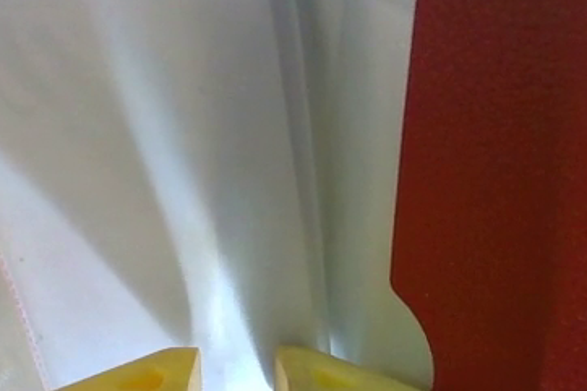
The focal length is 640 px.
Is the red card holder at (573, 167) left or right of the gripper, and by how much? I need it in cm. Digits only. Use signs: + is right. Answer: +2.9
Up or down from the gripper's aim in the wrist cam: how far to the red card holder at (573, 167)? I need it in cm. Digits only. Use signs: + is up. Answer: +4.6
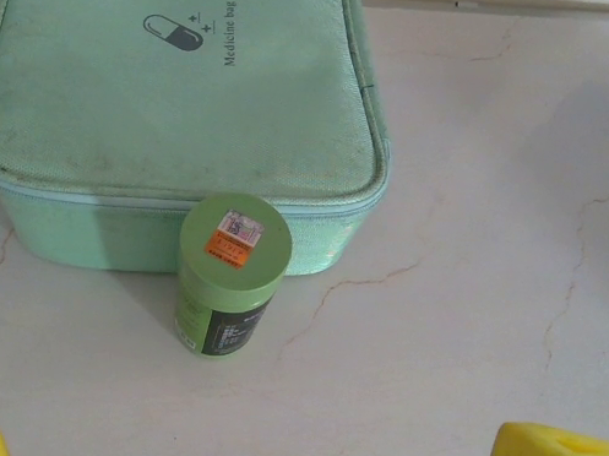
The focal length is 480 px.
Is the large mint-green fabric case at (179, 112) left or right of the gripper, and by how much? I need it in cm. Digits only. Count right as positive. Answer: -3.5
Up or down from the gripper's aim in the wrist cam: how far to the large mint-green fabric case at (179, 112)? I need it in cm. Digits only. Positive means up. Answer: +3.8
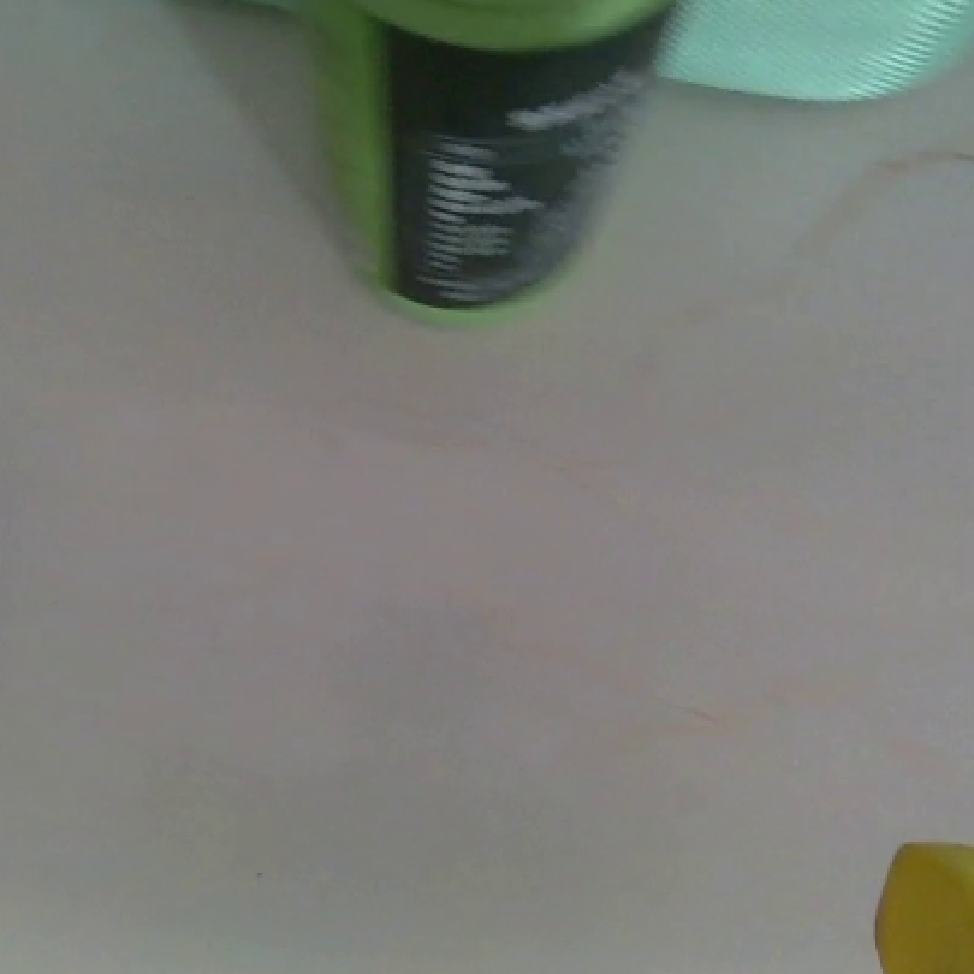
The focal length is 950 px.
Is the mint-green case at (818, 30) left or right of the gripper, and by how much? I need it in cm. Digits only. Use signs: + is right. Answer: +6.9
Up or down from the gripper's aim in the wrist cam: how far to the green bottle at (496, 138)? I need it in cm. Digits only. Use signs: + is up. Answer: +6.7
